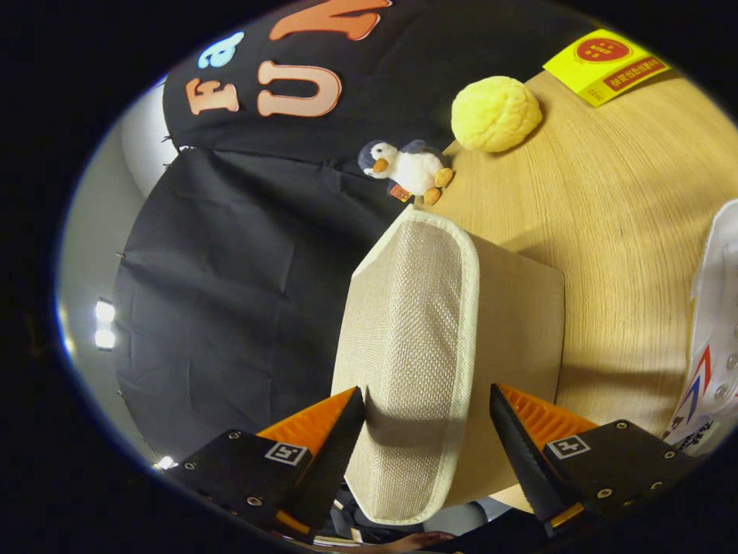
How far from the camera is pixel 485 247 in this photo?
16.9 cm

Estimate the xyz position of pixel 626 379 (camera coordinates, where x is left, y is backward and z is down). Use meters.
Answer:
(-0.203, -0.106, 0.098)

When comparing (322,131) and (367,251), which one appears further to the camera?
(367,251)

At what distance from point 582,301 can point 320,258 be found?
3.076 ft

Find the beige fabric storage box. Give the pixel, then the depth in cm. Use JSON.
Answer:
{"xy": [519, 323], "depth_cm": 16.2}

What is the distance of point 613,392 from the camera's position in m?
0.113

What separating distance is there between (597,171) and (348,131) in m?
0.814

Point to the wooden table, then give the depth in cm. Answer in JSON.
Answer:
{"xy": [630, 200], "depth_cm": 12.9}

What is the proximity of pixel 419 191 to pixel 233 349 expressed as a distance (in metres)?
0.922

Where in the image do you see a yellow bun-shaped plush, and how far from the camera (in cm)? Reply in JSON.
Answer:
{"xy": [496, 114], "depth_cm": 25.3}

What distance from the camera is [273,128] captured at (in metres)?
0.767

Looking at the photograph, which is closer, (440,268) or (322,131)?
(440,268)

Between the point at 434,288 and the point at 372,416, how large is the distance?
94mm

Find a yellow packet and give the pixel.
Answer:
(606,65)

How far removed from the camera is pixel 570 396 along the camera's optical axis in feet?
0.512

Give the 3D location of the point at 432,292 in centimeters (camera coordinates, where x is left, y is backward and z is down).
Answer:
(-3.5, -13.8, 1.0)

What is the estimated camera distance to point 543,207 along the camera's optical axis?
25.2cm

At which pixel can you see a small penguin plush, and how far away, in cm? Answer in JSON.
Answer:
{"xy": [409, 167], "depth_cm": 51.8}

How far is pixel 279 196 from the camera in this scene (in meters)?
1.007

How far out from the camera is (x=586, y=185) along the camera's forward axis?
0.609 ft

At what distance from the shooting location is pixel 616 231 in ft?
0.487

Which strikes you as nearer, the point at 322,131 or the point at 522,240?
the point at 522,240
